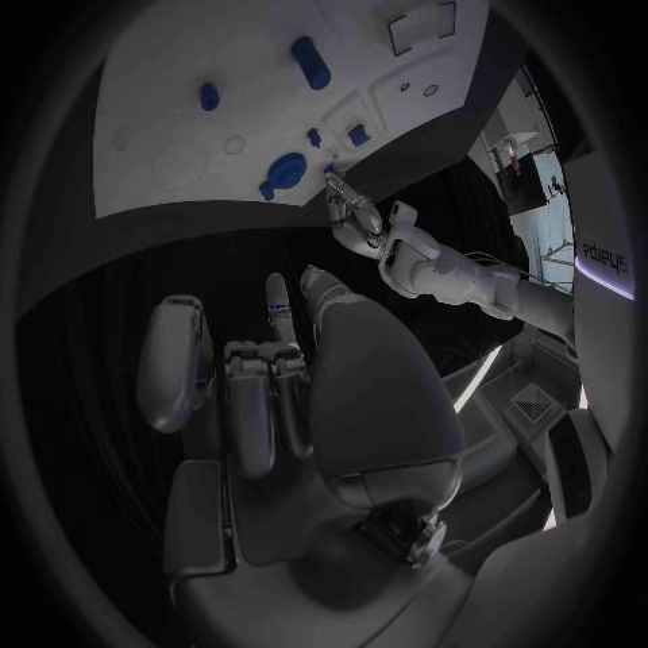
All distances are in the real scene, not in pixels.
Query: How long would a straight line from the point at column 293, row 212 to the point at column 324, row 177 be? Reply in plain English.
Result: approx 14.1 centimetres
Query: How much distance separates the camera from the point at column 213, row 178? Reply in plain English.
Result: About 17.7 centimetres from the camera.
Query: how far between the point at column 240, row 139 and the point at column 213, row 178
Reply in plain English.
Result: roughly 5.8 centimetres
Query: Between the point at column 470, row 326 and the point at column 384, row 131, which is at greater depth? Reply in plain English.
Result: I'd go with the point at column 470, row 326.
